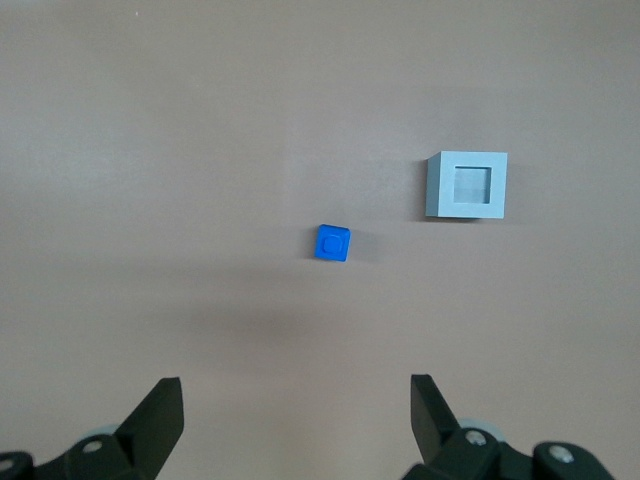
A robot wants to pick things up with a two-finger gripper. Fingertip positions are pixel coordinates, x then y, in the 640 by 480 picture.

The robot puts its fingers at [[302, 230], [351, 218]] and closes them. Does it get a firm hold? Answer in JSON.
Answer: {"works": false, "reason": "slips"}

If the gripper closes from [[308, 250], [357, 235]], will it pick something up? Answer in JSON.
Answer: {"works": true}

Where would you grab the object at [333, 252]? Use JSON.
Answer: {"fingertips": [[310, 239], [355, 245]]}

